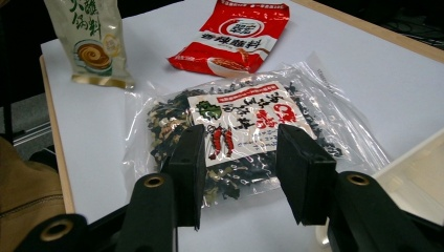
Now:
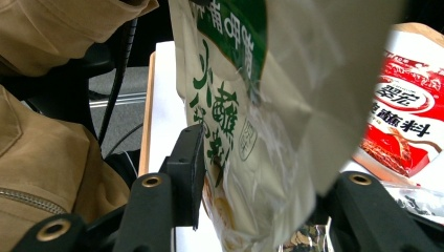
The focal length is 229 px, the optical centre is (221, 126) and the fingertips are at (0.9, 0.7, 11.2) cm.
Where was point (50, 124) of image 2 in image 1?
out of view
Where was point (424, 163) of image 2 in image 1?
[259, 61]
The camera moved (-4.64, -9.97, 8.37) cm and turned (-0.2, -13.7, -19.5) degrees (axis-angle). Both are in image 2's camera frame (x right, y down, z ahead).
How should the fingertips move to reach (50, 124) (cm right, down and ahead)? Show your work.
In image 1: out of view, so can't triangulate
Depth: about 23.4 cm
Right of the camera: about -17.7 cm
Down from the camera: about -0.2 cm
Offset = (right, down, depth) - fingertips = (-17.7, -0.2, 23.4) - (0.9, 0.7, 11.2) = (-18.6, -0.9, 12.2) cm
If I closed now, would that point be between the fingertips? no
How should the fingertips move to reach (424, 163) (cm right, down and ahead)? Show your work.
In image 1: (259, 61)
Lens distortion: small
With the camera's turn undone = (259, 61) rotated by (0.2, 13.7, 19.5) degrees = (340, 82)
Parallax in x = 340 - 424 = -84 px
Pixels from centre = 340 - 221 = 119 px
Depth = (focal length * move right - pixels from centre * move ahead) / parallax = (229 * (-4.64) - 119 * 8.37) / (-84) = (-1062.56 - 996.03) / (-84) = -2058.59 / (-84) = 24.5 cm
Right of the camera: about 22.0 cm
Down from the camera: about 4.0 cm
Offset = (right, down, depth) - fingertips = (22.0, 4.0, 24.5) - (0.9, 0.7, 11.2) = (21.1, 3.3, 13.3) cm
If I closed now, would that point be between the fingertips? no
